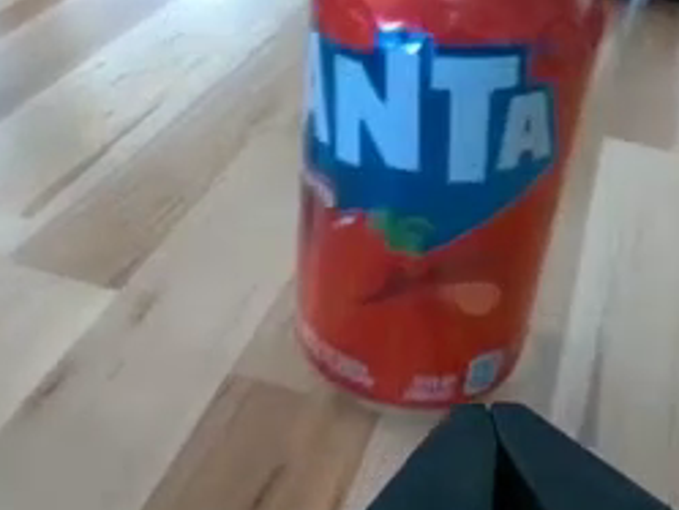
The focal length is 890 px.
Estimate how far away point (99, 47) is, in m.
0.394
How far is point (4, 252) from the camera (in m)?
0.273
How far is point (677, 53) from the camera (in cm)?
47.1
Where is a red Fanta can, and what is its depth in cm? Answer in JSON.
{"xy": [456, 25], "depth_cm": 17.0}
